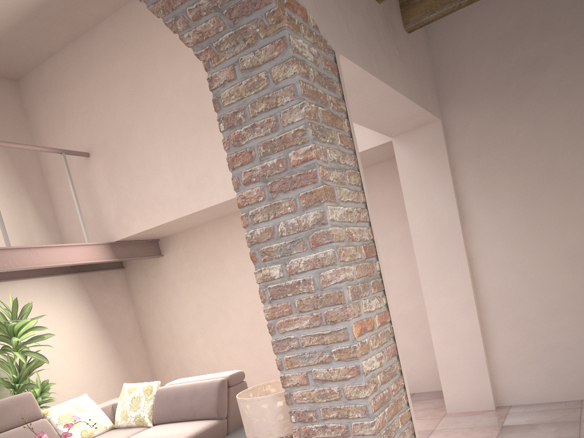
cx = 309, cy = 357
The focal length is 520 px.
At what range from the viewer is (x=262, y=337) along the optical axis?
5.90m

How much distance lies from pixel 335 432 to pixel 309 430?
12 centimetres

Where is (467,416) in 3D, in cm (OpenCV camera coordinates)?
(125, 47, 408)

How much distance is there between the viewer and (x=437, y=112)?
3722mm

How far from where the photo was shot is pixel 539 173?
3642mm

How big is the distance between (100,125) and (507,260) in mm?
4328

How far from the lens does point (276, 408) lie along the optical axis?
2.40 metres

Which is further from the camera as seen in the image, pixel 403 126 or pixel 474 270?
pixel 474 270

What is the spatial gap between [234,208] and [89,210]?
1.72m

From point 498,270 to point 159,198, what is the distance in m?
3.39

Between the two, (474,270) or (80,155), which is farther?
(80,155)

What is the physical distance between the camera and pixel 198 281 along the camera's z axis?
6.15 m

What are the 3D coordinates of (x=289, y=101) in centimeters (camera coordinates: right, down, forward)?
(-8, -96, 194)

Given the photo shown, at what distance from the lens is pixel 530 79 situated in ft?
11.6

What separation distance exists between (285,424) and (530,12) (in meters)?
3.23

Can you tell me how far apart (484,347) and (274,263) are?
2.47 metres

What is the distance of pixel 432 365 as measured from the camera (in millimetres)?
5039

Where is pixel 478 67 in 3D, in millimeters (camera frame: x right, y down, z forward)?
(1201, -2059, 3669)

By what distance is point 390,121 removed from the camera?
11.6ft

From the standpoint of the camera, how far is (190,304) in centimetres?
629

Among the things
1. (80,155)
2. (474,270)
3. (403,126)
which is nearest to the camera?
(403,126)

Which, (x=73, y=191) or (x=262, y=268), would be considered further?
(x=73, y=191)

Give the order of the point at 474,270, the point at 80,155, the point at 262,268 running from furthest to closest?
the point at 80,155
the point at 474,270
the point at 262,268
